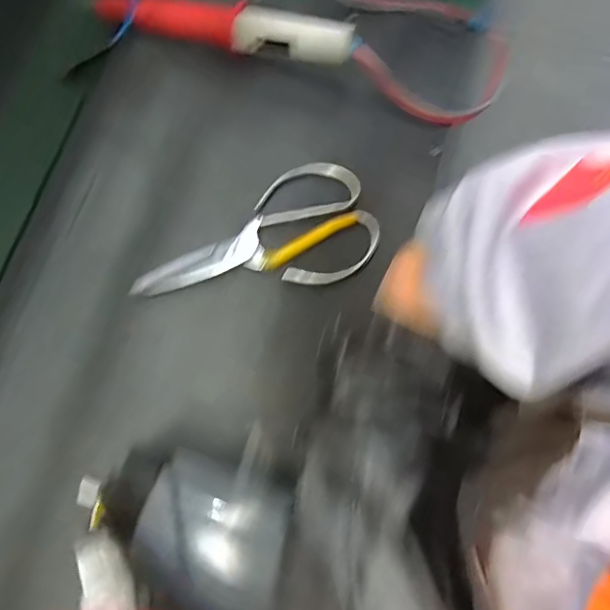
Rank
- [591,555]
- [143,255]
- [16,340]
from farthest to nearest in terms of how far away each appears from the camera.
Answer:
1. [143,255]
2. [16,340]
3. [591,555]

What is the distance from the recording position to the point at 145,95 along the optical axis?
0.440 meters

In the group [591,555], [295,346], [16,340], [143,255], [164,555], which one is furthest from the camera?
[143,255]

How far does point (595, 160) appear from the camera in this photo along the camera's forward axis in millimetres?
238

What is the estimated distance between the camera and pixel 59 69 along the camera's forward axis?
44.0 centimetres

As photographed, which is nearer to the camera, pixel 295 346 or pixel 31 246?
pixel 295 346

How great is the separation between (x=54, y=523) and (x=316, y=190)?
350mm

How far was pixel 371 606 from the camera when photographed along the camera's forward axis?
0.180 m

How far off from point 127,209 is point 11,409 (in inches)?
8.68

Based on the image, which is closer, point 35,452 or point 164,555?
point 164,555

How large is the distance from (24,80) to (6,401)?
0.997 feet

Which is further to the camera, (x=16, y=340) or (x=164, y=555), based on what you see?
(x=16, y=340)

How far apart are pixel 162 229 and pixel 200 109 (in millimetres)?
129

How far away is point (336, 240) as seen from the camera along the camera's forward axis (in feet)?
1.299

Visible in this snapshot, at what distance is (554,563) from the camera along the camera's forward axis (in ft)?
0.615

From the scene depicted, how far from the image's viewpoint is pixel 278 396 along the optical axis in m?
0.369

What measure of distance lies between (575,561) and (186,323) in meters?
0.295

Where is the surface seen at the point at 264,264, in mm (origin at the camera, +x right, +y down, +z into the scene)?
(-34, -34, 387)

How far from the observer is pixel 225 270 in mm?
381

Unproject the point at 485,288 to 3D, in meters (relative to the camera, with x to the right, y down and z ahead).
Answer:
(0.082, -0.007, 0.208)

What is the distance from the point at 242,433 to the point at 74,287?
255mm

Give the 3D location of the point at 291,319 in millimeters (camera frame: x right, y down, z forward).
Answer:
(-11, 12, 387)

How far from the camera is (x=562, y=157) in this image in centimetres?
23.9
